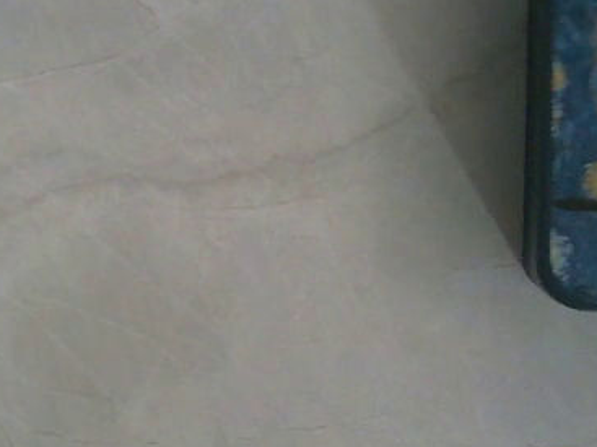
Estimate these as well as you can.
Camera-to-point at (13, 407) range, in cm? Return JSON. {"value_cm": 22.2}
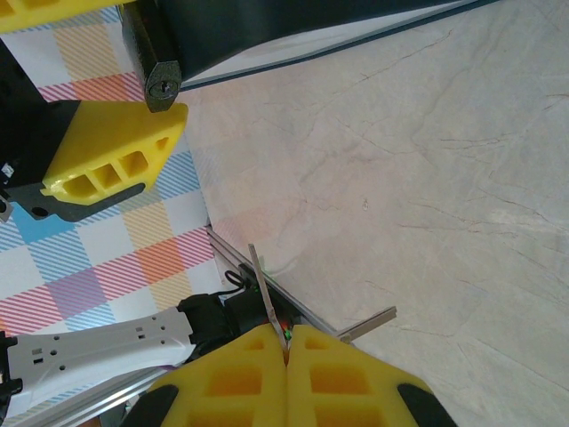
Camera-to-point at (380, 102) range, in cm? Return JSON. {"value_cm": 21.7}
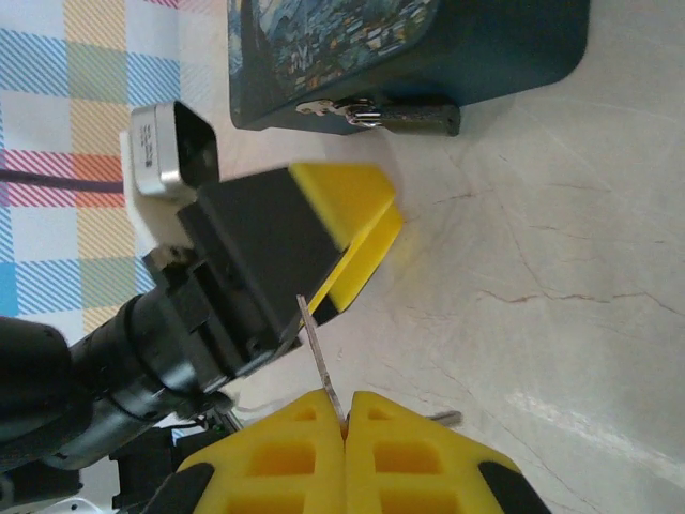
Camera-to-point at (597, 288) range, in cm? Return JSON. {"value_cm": 15.1}
